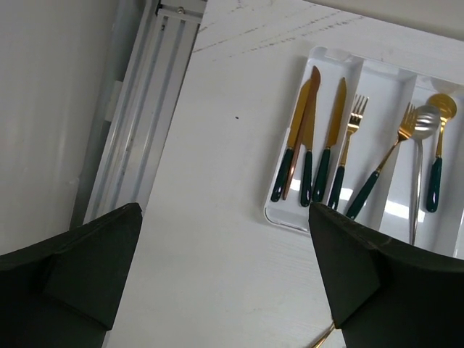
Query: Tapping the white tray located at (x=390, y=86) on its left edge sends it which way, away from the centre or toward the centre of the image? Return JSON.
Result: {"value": "away from the centre"}
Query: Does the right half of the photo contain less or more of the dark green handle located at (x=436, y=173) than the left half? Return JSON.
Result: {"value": "more"}
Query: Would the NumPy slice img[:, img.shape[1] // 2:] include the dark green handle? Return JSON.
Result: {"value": "yes"}
